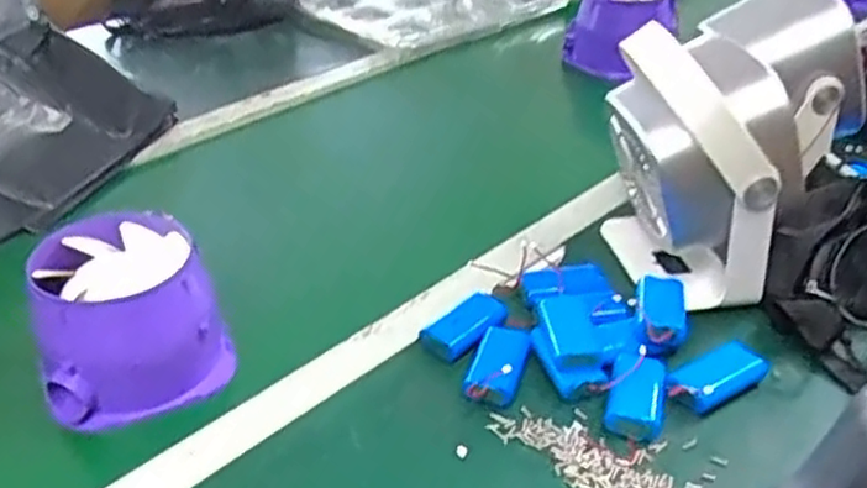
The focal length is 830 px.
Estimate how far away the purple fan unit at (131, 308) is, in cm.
61.5
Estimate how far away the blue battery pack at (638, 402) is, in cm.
58.6
